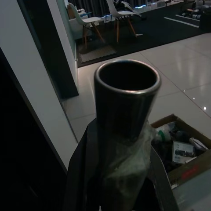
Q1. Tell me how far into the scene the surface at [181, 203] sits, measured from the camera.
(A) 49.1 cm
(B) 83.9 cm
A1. B

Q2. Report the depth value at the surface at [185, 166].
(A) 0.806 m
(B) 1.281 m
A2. A

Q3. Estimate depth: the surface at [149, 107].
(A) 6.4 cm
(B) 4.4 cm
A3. A

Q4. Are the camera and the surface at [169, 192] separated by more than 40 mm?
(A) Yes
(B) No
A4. A

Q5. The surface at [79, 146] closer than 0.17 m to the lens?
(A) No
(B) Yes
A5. B

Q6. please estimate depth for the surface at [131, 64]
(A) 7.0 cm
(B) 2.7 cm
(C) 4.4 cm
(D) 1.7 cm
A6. A

